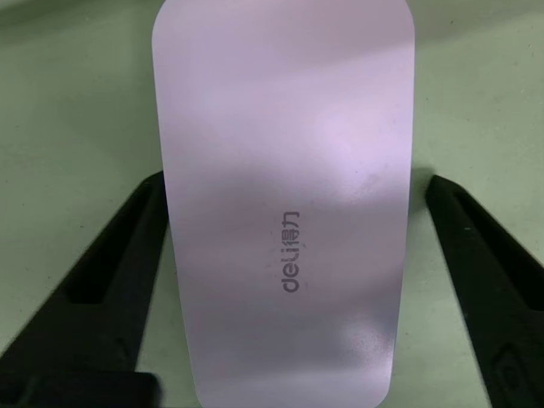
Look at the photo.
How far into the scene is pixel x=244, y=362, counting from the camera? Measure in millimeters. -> 112 mm or so.
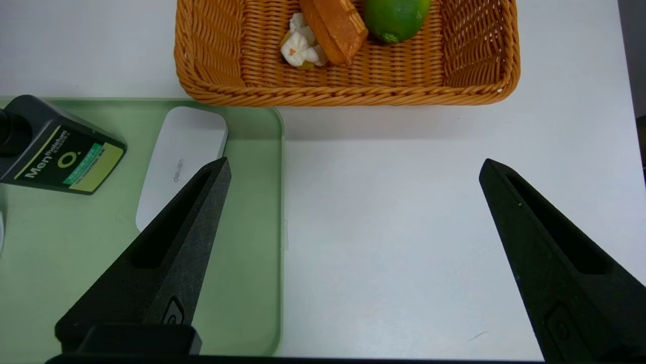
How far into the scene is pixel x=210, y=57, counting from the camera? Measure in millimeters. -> 299 mm or so.
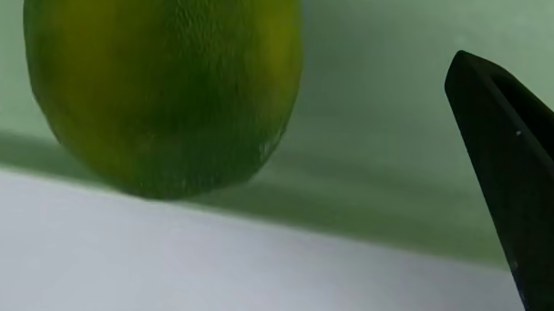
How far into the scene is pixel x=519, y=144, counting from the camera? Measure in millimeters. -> 100 mm or so.
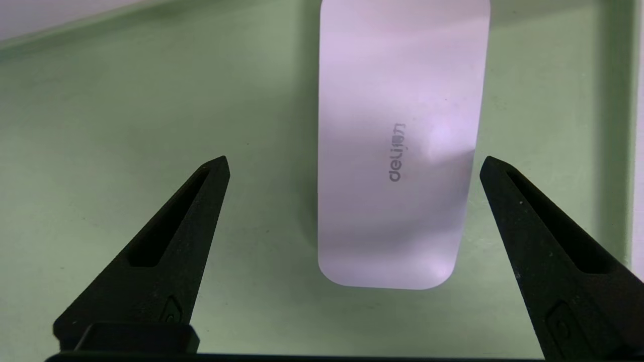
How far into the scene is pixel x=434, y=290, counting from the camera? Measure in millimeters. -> 176 mm or so.
